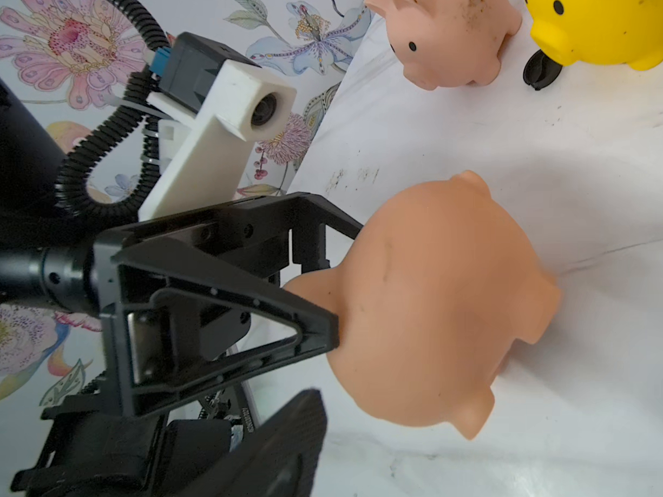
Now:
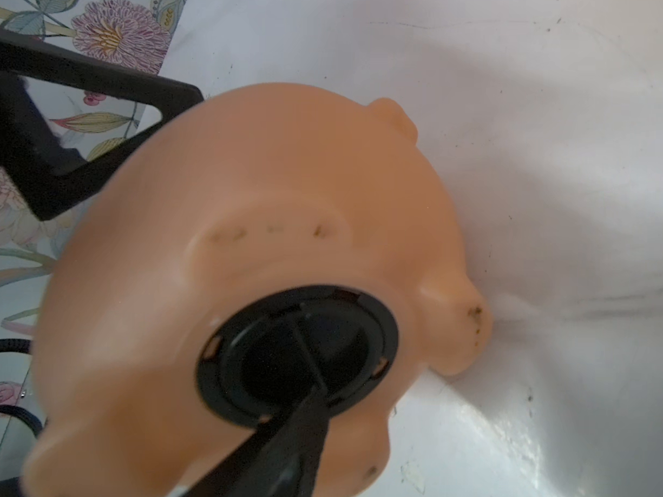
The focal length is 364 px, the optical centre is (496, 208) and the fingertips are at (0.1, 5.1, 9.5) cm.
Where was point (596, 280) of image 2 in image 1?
[574, 251]
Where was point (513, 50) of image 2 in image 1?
[534, 135]
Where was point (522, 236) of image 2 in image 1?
[537, 233]
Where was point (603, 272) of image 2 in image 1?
[577, 246]
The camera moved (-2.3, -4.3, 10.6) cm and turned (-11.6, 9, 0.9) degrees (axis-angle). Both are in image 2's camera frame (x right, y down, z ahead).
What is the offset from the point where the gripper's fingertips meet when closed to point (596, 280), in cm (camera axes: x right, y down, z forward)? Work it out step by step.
Match in image 1: (574, 251)
Lens distortion: small
Corrected for the turn = (574, 251) rotated by (11.6, -9, -0.9) degrees = (515, 176)
Parallax in y = 176 − 280 = -104 px
Pixels from centre = 176 − 208 = -32 px
Depth = (focal length × move down − pixels from centre × move ahead) ÷ parallax = (364 × (-4.3) − (-32) × 10.6) ÷ (-104) = (-1565.2 − (-339.2)) ÷ (-104) = -1226 ÷ (-104) = 11.8 cm
Right of the camera = (x − centre x) × depth ÷ focal length = (596 − 496) × 11.8 ÷ 364 = 3.2 cm
Down from the camera = (y − centre y) × depth ÷ focal length = (280 − 208) × 11.8 ÷ 364 = 2.3 cm
From the fingertips = (right, down, depth) − fingertips = (3.2, 2.3, 11.8) − (0.1, 5.1, 9.5) = (3.1, -2.8, 2.3) cm
Between the fingers? no
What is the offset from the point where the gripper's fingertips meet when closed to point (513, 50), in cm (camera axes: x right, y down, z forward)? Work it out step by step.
Match in image 1: (534, 135)
Lens distortion: small
Corrected for the turn = (534, 135) rotated by (11.6, -9, -0.9) degrees = (475, 54)
Parallax in x = 475 − 513 = -38 px
Pixels from centre = 475 − 496 = -21 px
Depth = (focal length × move right − pixels from centre × move ahead) ÷ parallax = (364 × (-2.3) − (-21) × 10.6) ÷ (-38) = (-837.2 − (-222.6)) ÷ (-38) = -614.6 ÷ (-38) = 16.2 cm
Right of the camera ≈ 0.8 cm
Down from the camera ≈ -6.6 cm
From the fingertips = (right, down, depth) − fingertips = (0.8, -6.6, 16.2) − (0.1, 5.1, 9.5) = (0.7, -11.7, 6.7) cm
Between the fingers? no
